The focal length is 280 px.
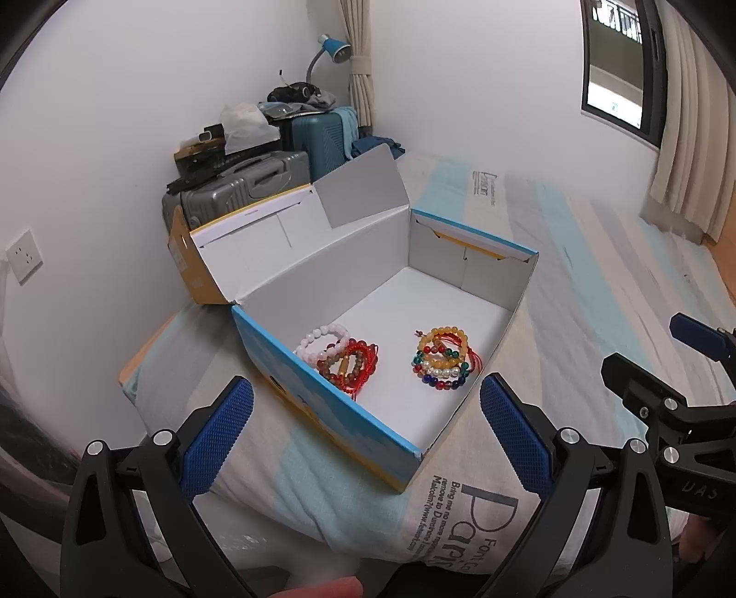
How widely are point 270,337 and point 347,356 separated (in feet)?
0.440

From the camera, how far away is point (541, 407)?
293 mm

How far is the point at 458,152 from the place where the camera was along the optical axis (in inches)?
43.18

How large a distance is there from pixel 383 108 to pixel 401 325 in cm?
113.7

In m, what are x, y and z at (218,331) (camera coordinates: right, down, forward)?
(-0.223, 0.045, 0.385)

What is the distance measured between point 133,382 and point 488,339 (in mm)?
567

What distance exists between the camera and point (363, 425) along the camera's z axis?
0.186 m

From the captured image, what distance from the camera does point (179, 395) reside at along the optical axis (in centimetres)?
30.8

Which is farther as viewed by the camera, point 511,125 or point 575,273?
point 511,125

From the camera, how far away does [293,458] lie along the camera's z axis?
260mm

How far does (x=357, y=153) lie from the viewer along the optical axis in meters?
1.048

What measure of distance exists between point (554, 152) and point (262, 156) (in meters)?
1.184

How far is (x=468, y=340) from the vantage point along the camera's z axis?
1.258 ft

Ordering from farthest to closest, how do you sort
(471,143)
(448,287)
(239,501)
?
(471,143) > (448,287) > (239,501)

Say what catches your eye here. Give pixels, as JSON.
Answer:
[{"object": "blue desk lamp", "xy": [334, 48]}, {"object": "curtained window", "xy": [617, 69]}]

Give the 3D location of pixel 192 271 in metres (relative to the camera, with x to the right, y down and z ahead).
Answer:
(-0.222, -0.039, 0.310)

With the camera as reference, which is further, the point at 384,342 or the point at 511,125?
the point at 511,125

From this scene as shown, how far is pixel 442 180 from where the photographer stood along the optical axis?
0.959 meters
